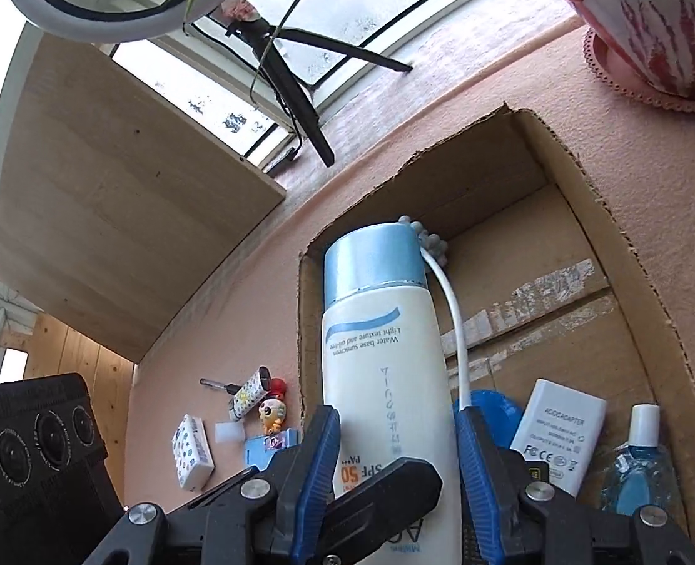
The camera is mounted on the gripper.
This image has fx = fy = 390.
**Question:** Does the small blue liquid bottle at (639, 472) appear closer to the camera than the surface at (169, 151) in this picture?
**Answer:** Yes

**Question:** Give me the direct distance from the box at (664, 325) to the small blue liquid bottle at (639, 472).
**Answer:** Approx. 63 mm

**Question:** Which sits in front relative to the camera, the box at (664, 325) or the white adapter at (561, 434)?
**Answer:** The box

**Question:** Which of these is closer to the viewer: the surface at (618, 382) or the surface at (336, 455)?
**Answer:** The surface at (336, 455)

**Question:** Which lies at a shorter distance from the camera: the surface at (417, 520) or the surface at (216, 293)?
**Answer:** The surface at (417, 520)

**Question:** Estimate depth: the surface at (131, 405).
**Answer:** Approx. 699 mm

